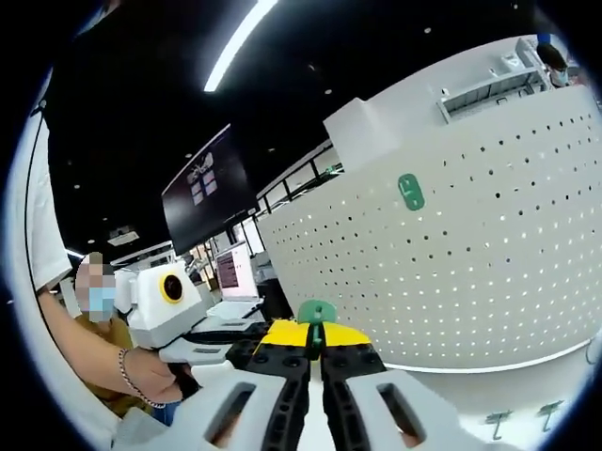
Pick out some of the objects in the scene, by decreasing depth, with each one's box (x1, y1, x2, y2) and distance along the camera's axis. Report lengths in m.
1. large black monitor: [162, 125, 257, 255]; 0.674 m
2. green plastic tag: [398, 174, 425, 211]; 0.216 m

